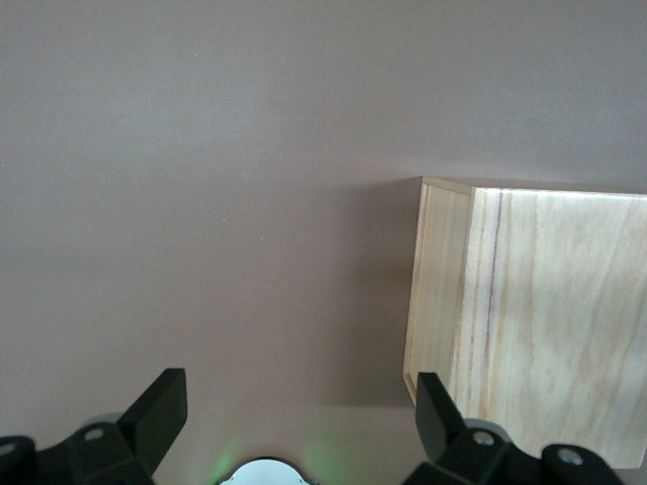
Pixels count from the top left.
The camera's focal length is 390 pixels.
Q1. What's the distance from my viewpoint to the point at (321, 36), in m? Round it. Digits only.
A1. 0.56

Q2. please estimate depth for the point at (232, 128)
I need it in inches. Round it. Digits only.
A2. 23

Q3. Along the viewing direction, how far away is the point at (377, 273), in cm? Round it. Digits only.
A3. 65

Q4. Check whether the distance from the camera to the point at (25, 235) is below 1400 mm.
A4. yes

